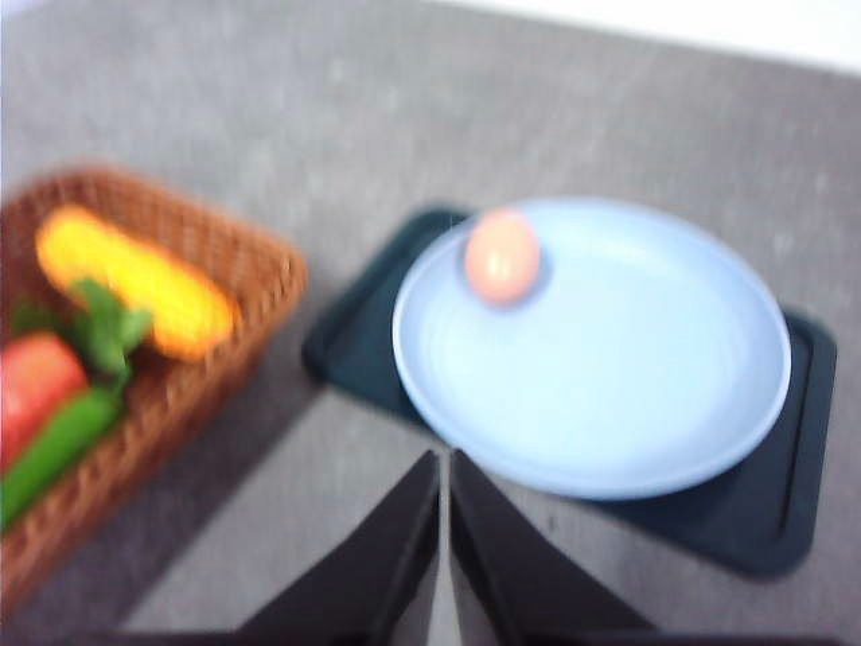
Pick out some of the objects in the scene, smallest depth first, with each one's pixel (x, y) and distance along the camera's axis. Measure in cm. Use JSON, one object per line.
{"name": "brown wicker basket", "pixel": [168, 401], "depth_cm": 25.4}
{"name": "green chili pepper", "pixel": [81, 421], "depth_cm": 26.7}
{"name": "black tray", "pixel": [756, 517], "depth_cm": 27.5}
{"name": "red tomato", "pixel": [39, 373], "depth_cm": 27.8}
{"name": "yellow toy corn", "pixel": [191, 315], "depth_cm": 30.8}
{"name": "light blue plate", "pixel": [645, 357], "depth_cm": 33.2}
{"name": "brown egg", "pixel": [503, 253], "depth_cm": 34.0}

